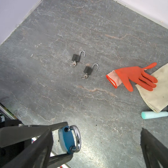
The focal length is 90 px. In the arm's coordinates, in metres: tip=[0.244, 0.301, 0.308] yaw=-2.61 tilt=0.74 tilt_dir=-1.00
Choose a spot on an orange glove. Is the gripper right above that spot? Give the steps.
Orange glove: pixel (133, 75)
Spot straight below the gripper: (97, 115)
Offset right in the image: about 0.148 m
Offset up in the image: about 0.143 m
Image right, in the arm's axes = (cos(yaw), sin(yaw)) = (cos(-2.61), sin(-2.61)) = (-0.862, -0.507)
Image up, in the arm's axes = (-sin(yaw), cos(yaw)) = (0.507, -0.862)
Move = offset right * image right + offset up * image up = 0.148 * (-0.862, -0.507) + 0.143 * (0.507, -0.862) = (-0.055, -0.198) m
Target = tip + move = (0.244, 0.301) + (-0.055, -0.198) = (0.189, 0.103) m
Length of the move = sqrt((-0.055)^2 + (-0.198)^2) = 0.205 m
Lined up (within 0.02 m)? 0.205 >= 0.02, so no
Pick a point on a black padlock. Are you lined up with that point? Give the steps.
Black padlock: pixel (76, 57)
Spot straight below the gripper: (97, 115)
Offset right in the image: about -0.095 m
Offset up in the image: about 0.232 m
Image right, in the arm's axes = (cos(yaw), sin(yaw)) = (cos(-2.61), sin(-2.61)) = (-0.862, -0.507)
Image up, in the arm's axes = (-sin(yaw), cos(yaw)) = (0.507, -0.862)
Move = offset right * image right + offset up * image up = -0.095 * (-0.862, -0.507) + 0.232 * (0.507, -0.862) = (0.200, -0.152) m
Target = tip + move = (0.244, 0.301) + (0.200, -0.152) = (0.444, 0.149) m
Length of the move = sqrt(0.200^2 + (-0.152)^2) = 0.251 m
Lined up (within 0.02 m)? 0.251 >= 0.02, so no
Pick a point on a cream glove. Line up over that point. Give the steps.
Cream glove: pixel (167, 87)
Spot straight below the gripper: (97, 115)
Offset right in the image: about 0.286 m
Offset up in the image: about 0.101 m
Image right, in the arm's axes = (cos(yaw), sin(yaw)) = (cos(-2.61), sin(-2.61)) = (-0.862, -0.507)
Image up, in the arm's axes = (-sin(yaw), cos(yaw)) = (0.507, -0.862)
Move = offset right * image right + offset up * image up = 0.286 * (-0.862, -0.507) + 0.101 * (0.507, -0.862) = (-0.195, -0.232) m
Target = tip + move = (0.244, 0.301) + (-0.195, -0.232) = (0.049, 0.069) m
Length of the move = sqrt((-0.195)^2 + (-0.232)^2) = 0.303 m
Lined up before the move (within 0.02 m)? 0.303 >= 0.02, so no
